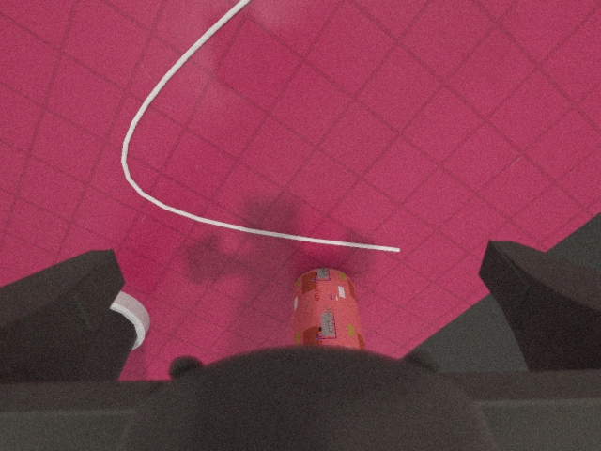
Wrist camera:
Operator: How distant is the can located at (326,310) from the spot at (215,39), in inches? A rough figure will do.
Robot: 9 inches
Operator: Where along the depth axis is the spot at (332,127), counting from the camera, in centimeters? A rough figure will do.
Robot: 29 centimeters
